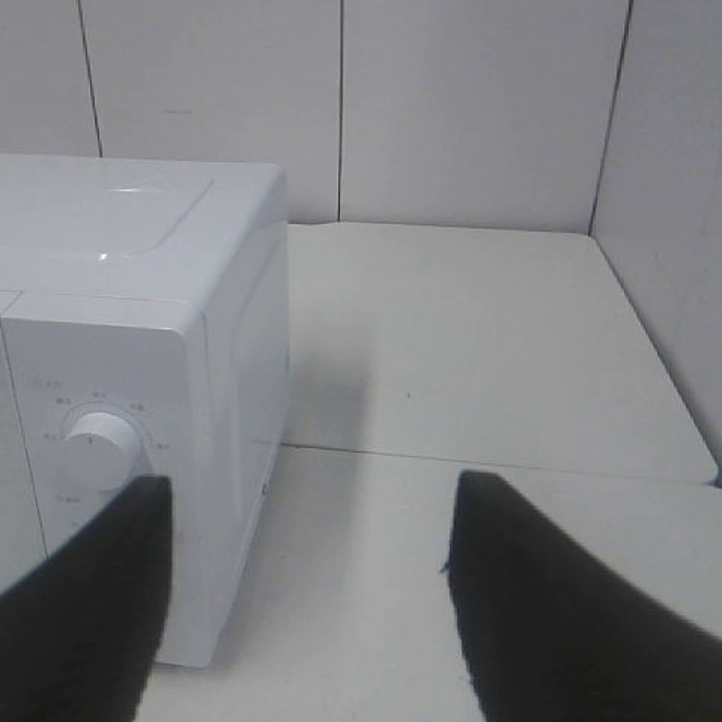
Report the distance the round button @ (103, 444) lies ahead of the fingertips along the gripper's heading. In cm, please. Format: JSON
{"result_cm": 23}
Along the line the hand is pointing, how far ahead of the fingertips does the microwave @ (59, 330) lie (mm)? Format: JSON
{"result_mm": 242}
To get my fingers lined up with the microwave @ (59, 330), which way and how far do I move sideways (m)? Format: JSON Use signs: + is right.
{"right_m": -0.12}
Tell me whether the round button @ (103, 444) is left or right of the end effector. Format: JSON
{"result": "left"}
